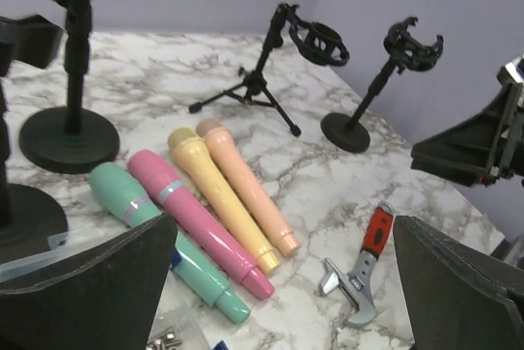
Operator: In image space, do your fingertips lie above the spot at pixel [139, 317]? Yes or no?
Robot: Yes.
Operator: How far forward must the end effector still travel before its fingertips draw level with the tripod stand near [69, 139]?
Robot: 248 mm.
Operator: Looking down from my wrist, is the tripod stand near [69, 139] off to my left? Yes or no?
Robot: Yes.
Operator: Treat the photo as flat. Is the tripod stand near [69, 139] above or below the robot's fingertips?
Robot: Above.
